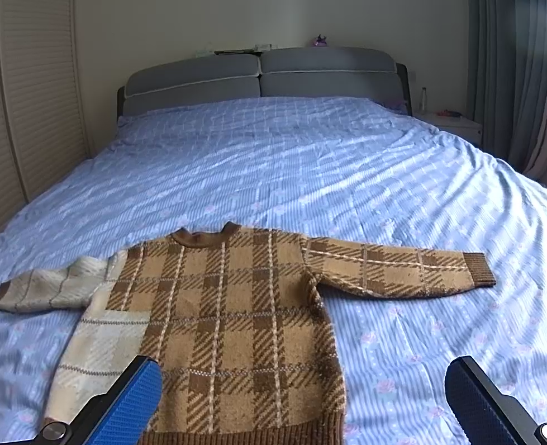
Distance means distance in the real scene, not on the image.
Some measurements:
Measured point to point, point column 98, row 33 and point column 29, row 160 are 113 centimetres apart.
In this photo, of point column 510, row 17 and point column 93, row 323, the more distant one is point column 510, row 17.
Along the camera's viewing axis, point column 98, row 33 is 208 centimetres out.
